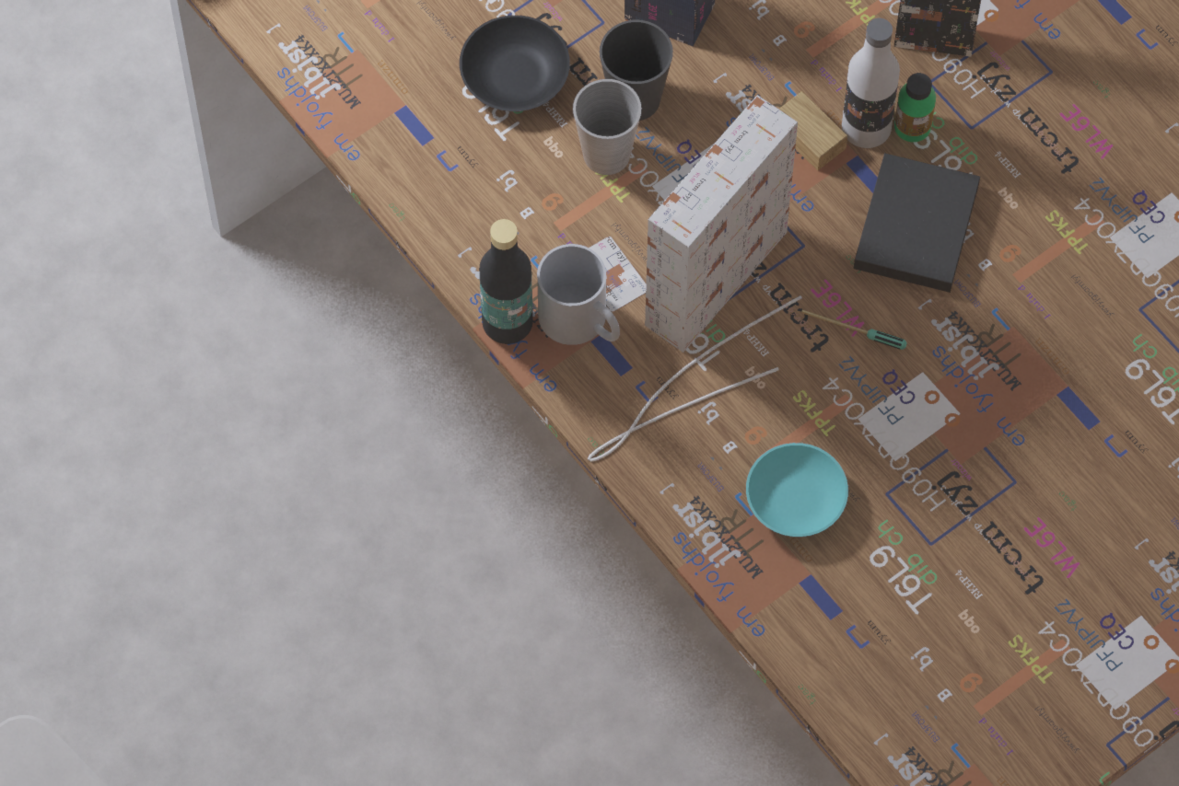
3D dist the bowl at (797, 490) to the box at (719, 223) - 0.34m.
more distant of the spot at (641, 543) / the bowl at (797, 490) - The spot at (641, 543).
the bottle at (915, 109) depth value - 4.63m.
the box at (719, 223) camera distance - 4.38m.
